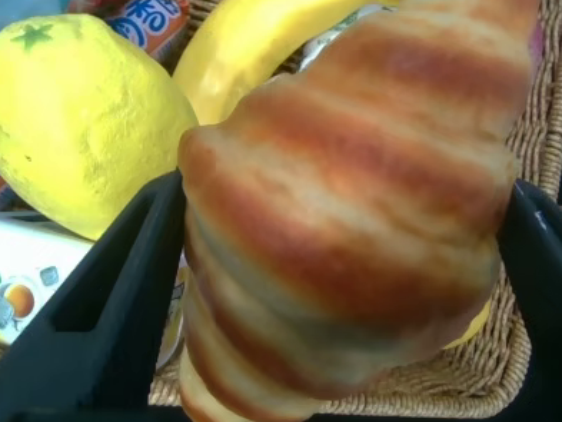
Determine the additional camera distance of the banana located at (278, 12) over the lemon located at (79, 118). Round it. 0.07 m.
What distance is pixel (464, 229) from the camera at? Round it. 0.09 m.
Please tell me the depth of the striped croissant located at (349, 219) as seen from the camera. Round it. 0.08 m.
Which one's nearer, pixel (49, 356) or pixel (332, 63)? Pixel (49, 356).
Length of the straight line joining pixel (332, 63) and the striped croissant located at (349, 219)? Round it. 0.03 m.
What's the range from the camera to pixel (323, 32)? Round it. 0.21 m.
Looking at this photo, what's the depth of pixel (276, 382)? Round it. 0.10 m.
